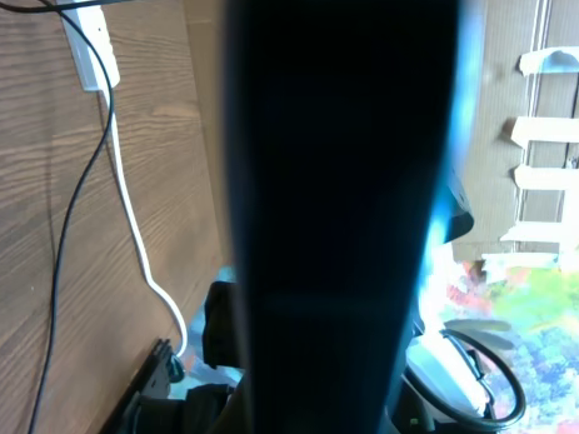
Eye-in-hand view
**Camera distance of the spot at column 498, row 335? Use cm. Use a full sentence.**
The range from the camera to the spot at column 498, row 335 is 113.8 cm.

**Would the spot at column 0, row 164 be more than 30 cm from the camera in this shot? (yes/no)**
Yes

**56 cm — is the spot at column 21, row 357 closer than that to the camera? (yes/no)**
Yes

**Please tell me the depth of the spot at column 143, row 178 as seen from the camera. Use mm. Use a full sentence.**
In camera coordinates, the spot at column 143, row 178 has a depth of 662 mm.

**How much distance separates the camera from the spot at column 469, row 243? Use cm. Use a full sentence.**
Relative to the camera, the spot at column 469, row 243 sits at a depth of 104.6 cm.

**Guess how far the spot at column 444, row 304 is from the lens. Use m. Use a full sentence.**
The depth of the spot at column 444, row 304 is 1.126 m.

